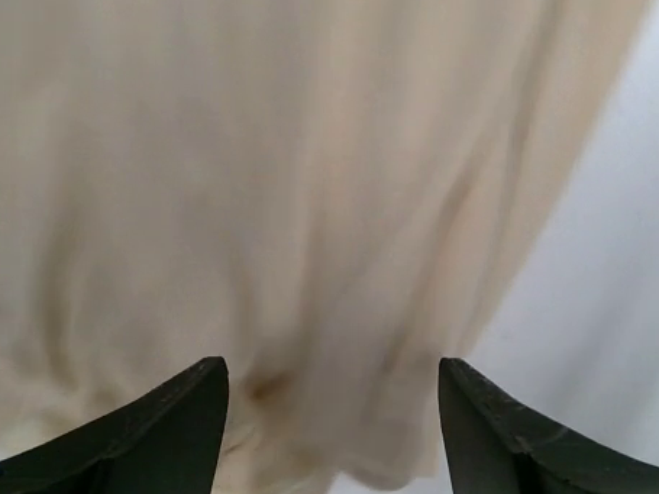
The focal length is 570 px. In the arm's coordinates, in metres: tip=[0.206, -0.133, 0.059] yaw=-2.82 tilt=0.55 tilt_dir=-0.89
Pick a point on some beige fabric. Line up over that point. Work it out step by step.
Beige fabric: at (283, 162)
Spot straight below the gripper: (354, 320)
Offset right in the picture ~ -0.019 m
Offset up in the picture ~ 0.050 m
Picture right, in the arm's axes = (cos(yaw), sin(yaw)) = (cos(-2.82), sin(-2.82)) = (-0.949, -0.316)
Picture up, in the arm's axes = (-sin(yaw), cos(yaw)) = (0.316, -0.949)
Move = offset right * picture right + offset up * picture up = -0.019 * (-0.949, -0.316) + 0.050 * (0.316, -0.949) = (0.034, -0.041) m
Goal = tip + move = (0.206, -0.133) + (0.034, -0.041) = (0.240, -0.174) m
Distance to move = sqrt(0.034**2 + (-0.041)**2) = 0.053 m
Lined up before the move (within 0.02 m)? 0.053 >= 0.02, so no
